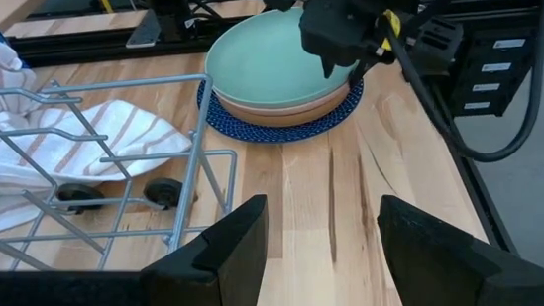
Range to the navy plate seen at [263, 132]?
about 0.369 m
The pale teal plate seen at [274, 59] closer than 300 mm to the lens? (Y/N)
N
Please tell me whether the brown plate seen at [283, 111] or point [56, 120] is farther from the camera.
point [56, 120]
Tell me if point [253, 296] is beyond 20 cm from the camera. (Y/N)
N
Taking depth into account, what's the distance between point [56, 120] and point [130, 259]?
about 0.210 m
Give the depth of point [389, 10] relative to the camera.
about 0.249 m
